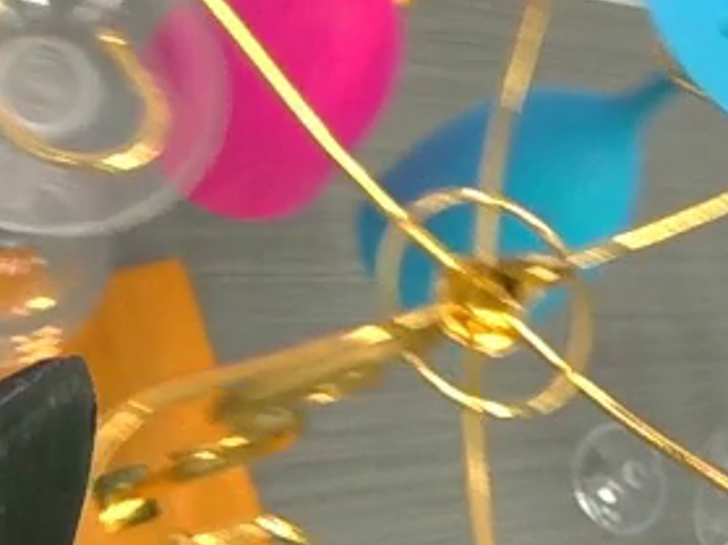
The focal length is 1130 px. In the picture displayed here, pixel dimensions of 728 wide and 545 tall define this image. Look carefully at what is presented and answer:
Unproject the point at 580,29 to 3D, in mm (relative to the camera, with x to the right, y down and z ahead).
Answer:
(154, -172, 784)

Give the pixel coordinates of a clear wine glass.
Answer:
(32,84)

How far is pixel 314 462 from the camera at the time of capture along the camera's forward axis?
587 millimetres

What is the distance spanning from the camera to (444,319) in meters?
0.27

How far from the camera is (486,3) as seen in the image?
75.1cm

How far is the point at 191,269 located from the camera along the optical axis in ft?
1.94

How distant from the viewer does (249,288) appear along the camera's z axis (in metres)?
0.60

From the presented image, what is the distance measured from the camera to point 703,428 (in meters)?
0.72

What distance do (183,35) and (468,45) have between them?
511 millimetres

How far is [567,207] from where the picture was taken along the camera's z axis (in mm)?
366

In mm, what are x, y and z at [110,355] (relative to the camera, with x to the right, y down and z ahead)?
(-118, 39, 538)

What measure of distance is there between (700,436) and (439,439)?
0.639 feet

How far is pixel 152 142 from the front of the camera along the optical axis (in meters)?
0.23

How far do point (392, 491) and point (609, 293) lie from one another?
0.21m
